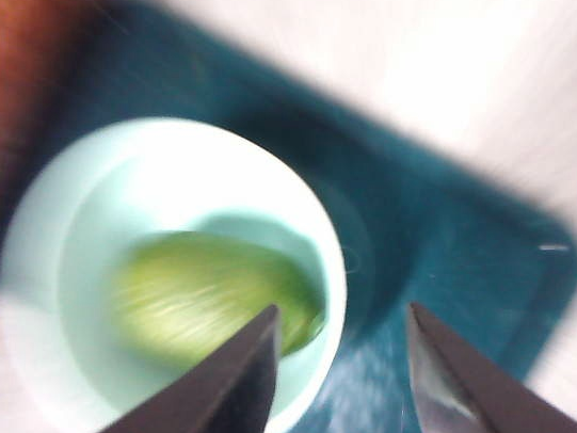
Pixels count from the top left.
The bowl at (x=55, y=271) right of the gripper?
No.
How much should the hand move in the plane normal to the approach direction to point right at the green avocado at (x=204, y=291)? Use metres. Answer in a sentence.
It's 0.050 m left and 0.020 m down in the gripper's frame.
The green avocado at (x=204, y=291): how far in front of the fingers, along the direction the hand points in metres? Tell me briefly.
About 0.047 m.
